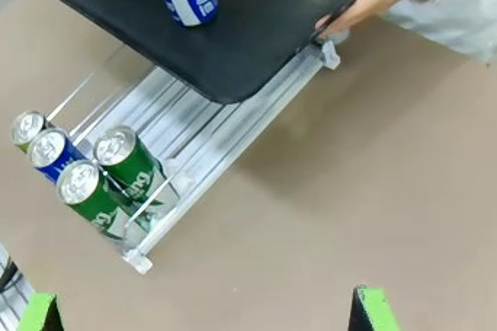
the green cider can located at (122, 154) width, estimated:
1.9 in.
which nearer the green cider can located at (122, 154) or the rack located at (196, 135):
The green cider can.
